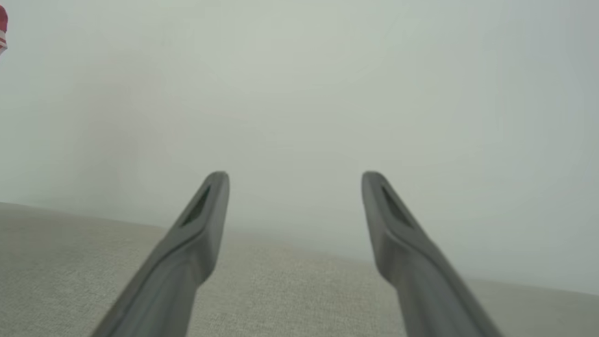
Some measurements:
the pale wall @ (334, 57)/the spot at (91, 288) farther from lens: the pale wall @ (334, 57)
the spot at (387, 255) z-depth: 8.4 cm
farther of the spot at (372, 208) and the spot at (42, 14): the spot at (42, 14)
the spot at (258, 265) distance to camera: 38.6 cm
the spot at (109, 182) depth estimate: 66.3 cm
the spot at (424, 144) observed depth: 51.2 cm
